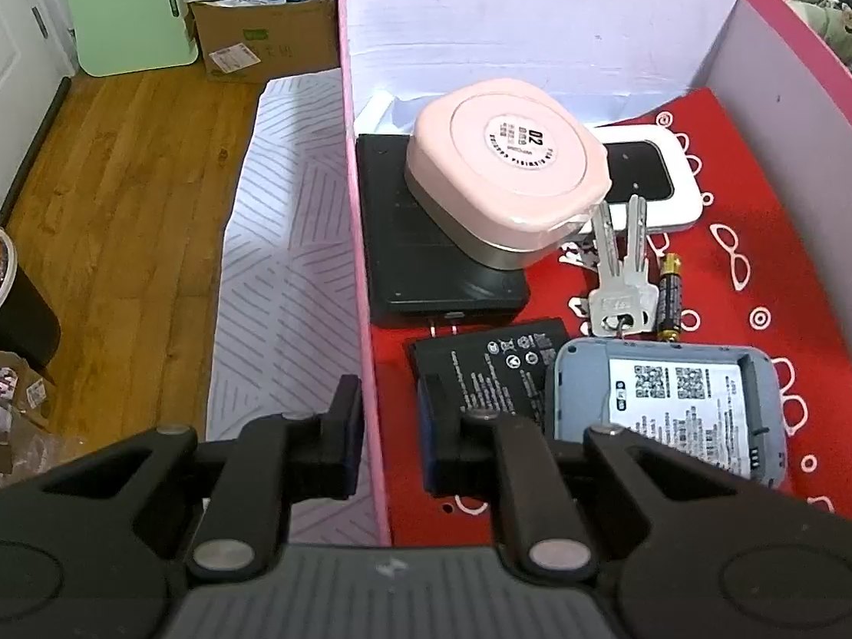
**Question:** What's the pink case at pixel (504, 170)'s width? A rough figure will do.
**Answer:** approximately 3 in

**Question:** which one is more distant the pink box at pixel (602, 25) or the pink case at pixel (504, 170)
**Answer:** the pink box

